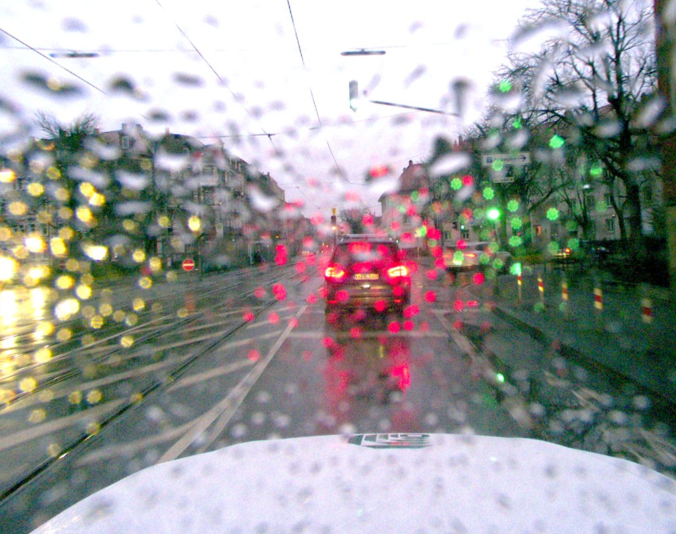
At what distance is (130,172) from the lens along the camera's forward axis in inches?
2864

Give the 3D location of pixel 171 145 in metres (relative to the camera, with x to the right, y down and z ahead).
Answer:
(-25.56, -18.78, 79.77)

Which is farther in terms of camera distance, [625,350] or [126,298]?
[126,298]

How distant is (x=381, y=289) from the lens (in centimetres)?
976

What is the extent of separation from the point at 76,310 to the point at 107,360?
28.7 m

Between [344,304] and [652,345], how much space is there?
17.5ft

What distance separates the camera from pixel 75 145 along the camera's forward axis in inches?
1487

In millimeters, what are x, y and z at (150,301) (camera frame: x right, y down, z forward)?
(-9601, 1692, 27005)

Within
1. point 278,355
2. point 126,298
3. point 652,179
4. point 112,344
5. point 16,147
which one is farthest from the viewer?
point 16,147

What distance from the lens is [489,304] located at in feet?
41.9

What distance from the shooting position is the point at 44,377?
21.8 ft

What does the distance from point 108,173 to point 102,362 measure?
35063mm

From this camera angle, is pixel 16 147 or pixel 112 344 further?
pixel 16 147

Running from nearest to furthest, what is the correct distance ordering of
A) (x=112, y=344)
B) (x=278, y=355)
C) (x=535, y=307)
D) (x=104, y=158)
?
1. (x=278, y=355)
2. (x=112, y=344)
3. (x=535, y=307)
4. (x=104, y=158)

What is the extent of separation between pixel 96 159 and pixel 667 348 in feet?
137

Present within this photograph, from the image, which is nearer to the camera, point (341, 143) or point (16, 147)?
point (341, 143)

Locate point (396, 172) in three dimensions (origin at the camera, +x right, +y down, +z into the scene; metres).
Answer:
(5.70, -9.03, 47.36)

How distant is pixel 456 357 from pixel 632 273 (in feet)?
29.6

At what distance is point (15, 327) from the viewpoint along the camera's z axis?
12681 millimetres

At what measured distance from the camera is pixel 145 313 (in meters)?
26.9

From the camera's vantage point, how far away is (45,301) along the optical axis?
32492 millimetres

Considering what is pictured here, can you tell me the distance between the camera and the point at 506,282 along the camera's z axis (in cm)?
1778

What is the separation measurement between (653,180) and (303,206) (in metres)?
19.4
